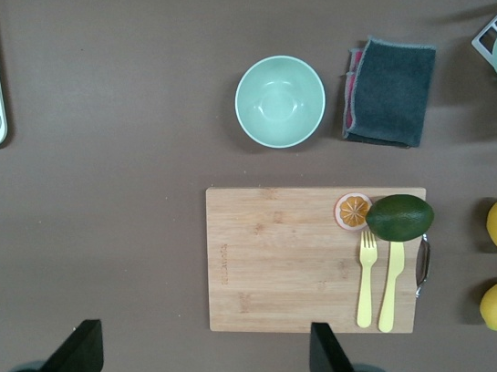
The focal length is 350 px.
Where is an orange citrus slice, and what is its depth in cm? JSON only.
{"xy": [351, 210], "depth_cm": 52.8}
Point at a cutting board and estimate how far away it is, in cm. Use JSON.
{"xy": [284, 264], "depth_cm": 55.5}
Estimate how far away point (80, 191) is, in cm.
56.8
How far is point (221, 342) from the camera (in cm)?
59.9
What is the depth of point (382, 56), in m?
0.488
